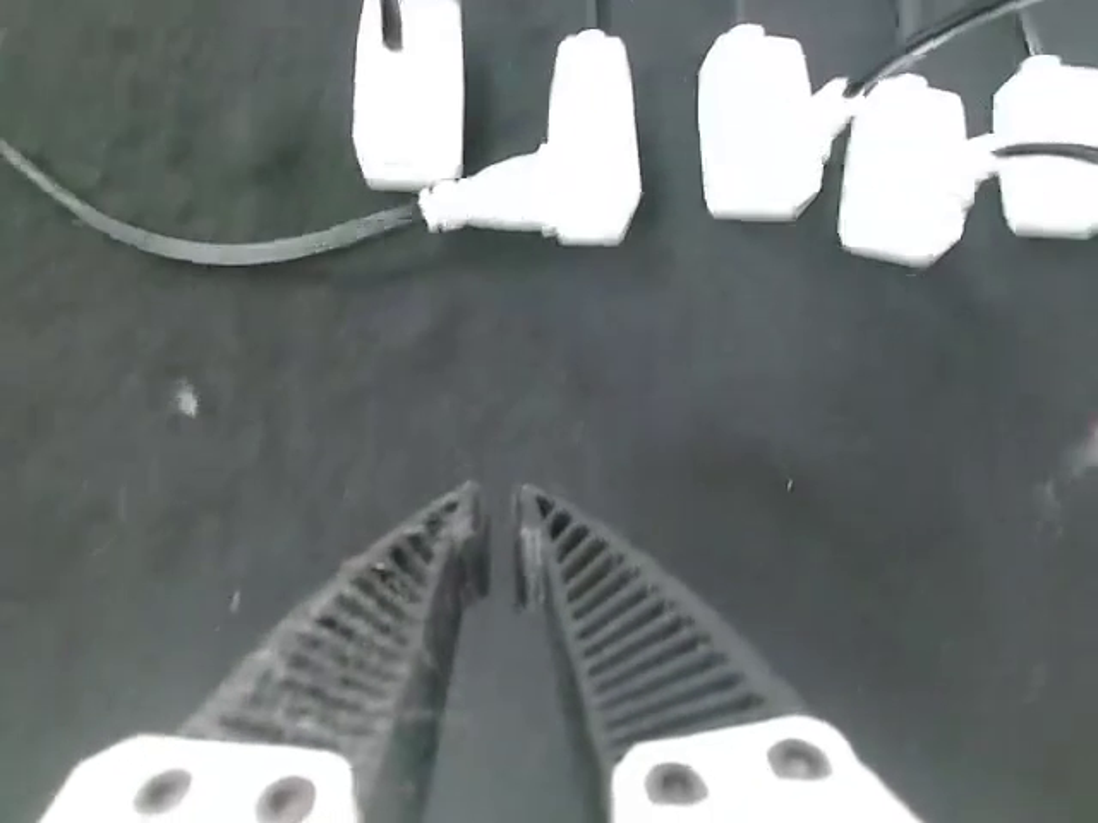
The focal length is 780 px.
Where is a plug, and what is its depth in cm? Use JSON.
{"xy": [409, 69], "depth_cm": 20.1}
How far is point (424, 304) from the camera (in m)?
0.220
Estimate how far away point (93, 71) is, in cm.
22.4
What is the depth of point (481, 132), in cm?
23.5
